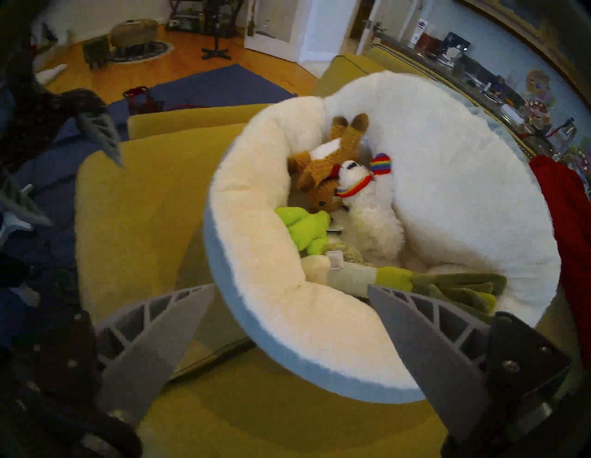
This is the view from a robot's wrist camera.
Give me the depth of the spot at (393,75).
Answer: 318 millimetres
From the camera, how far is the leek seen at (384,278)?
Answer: 257 millimetres
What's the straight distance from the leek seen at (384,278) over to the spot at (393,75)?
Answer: 308 millimetres
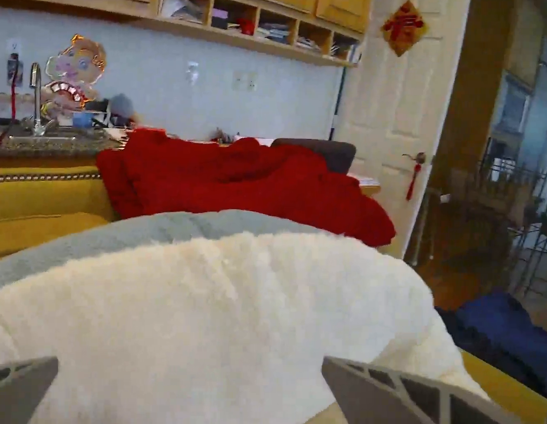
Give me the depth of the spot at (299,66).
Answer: 2609 millimetres
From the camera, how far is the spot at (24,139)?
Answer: 1190 millimetres
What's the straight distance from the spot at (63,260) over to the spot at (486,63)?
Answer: 3816 millimetres
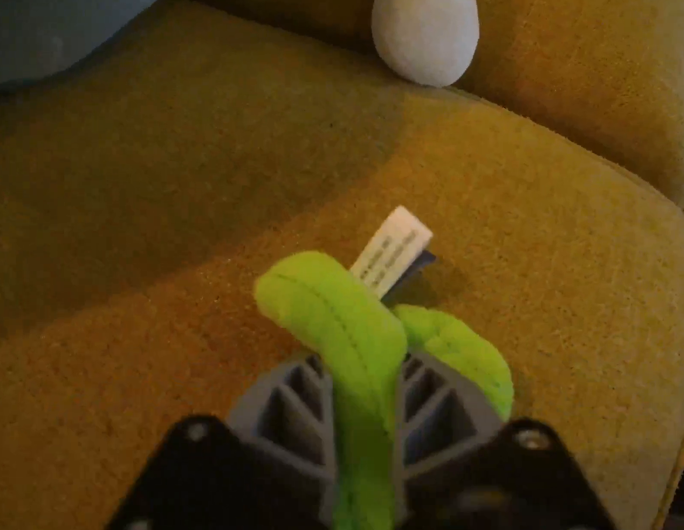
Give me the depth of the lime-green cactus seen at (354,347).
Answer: 102 millimetres
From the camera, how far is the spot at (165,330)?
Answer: 134 millimetres
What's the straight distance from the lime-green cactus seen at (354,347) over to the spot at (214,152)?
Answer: 105 millimetres
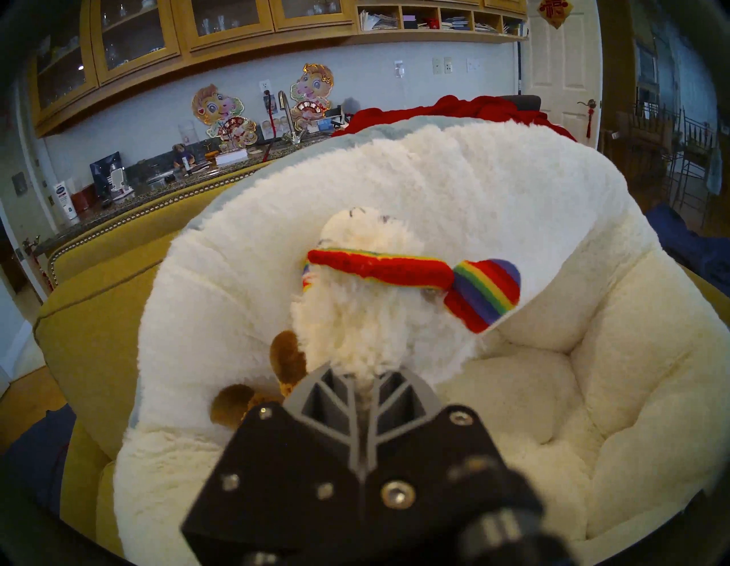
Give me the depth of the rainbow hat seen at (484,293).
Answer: 104 millimetres
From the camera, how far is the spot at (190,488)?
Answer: 133 millimetres
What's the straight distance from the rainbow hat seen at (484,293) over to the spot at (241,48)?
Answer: 1622 millimetres
